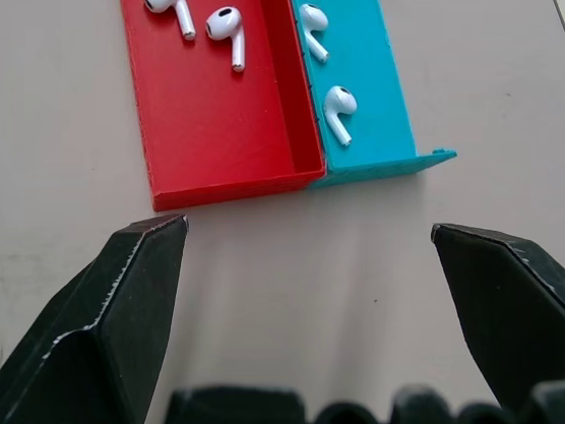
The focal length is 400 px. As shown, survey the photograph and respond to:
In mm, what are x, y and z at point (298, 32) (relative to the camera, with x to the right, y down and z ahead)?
(7, -81, 179)

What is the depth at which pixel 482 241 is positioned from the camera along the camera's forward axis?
0.080m

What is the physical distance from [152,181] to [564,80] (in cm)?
28.0

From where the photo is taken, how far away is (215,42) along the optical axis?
0.194m

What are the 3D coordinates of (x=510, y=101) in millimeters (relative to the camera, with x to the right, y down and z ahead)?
(144, -70, 251)

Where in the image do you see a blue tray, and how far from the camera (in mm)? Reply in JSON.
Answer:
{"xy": [364, 86], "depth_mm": 214}

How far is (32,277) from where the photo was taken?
0.152 meters

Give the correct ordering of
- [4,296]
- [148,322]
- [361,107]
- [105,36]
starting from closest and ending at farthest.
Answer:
[148,322] → [4,296] → [105,36] → [361,107]

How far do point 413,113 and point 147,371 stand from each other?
19.7cm

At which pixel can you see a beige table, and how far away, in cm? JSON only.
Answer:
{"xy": [45, 167], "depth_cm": 16.0}

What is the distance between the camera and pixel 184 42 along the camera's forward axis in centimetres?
18.8

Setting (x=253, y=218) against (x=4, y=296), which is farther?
(x=253, y=218)

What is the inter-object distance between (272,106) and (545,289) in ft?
0.507

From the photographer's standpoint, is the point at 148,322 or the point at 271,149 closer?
the point at 148,322

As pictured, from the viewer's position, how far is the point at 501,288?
7.5 centimetres

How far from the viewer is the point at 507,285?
73mm

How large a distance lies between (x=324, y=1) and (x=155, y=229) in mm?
187

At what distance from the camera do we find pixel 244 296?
0.174 meters

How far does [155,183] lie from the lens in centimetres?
17.1

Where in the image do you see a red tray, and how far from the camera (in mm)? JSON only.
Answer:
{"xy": [218, 117], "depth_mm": 187}
